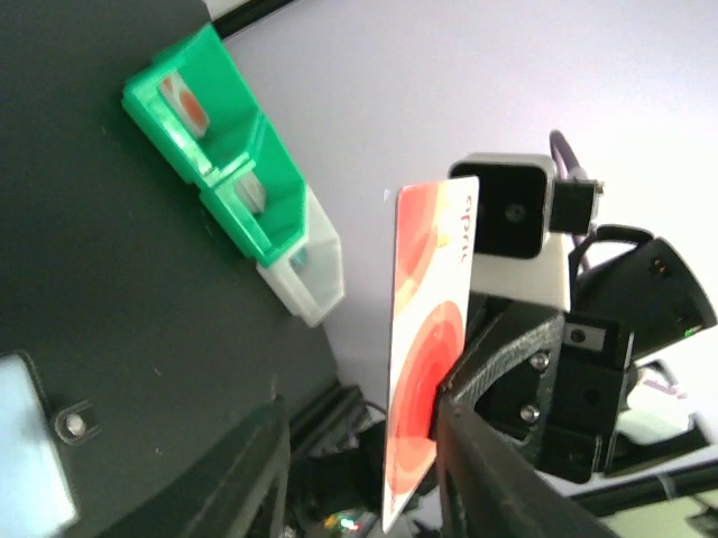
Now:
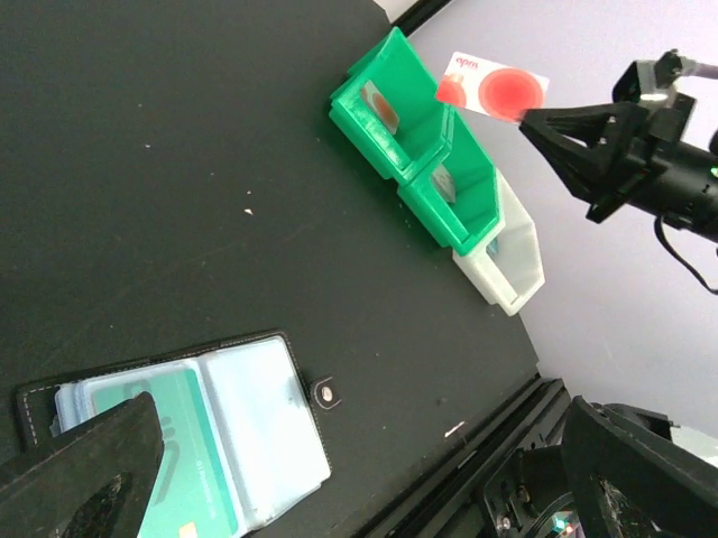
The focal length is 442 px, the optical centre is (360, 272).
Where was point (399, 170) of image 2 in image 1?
[201, 176]
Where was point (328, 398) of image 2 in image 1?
[75, 428]
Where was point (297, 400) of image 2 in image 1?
[36, 434]
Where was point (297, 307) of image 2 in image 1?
[52, 322]
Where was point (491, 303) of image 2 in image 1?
[293, 314]
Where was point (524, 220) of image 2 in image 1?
[331, 235]
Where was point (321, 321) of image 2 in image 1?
[84, 337]
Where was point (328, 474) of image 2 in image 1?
[72, 515]
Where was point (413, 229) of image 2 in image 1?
[214, 237]
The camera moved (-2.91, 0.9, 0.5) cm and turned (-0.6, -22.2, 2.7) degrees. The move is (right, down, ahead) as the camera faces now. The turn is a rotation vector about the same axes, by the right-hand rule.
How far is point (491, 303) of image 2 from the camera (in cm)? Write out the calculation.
Same point in image 1: (293, 314)
Lens distortion: small
Without the rotation = (293, 314) rotated by (0.6, 22.2, -2.7) degrees = (469, 309)
Parallax in x = 469 - 491 = -22 px
Pixels from centre = 469 - 360 = 109 px
Depth = (focal length * move right - pixels from centre * move ahead) / parallax = (442 * (-2.91) - 109 * 0.5) / (-22) = (-1286.22 - 54.5) / (-22) = -1340.72 / (-22) = 60.9 cm
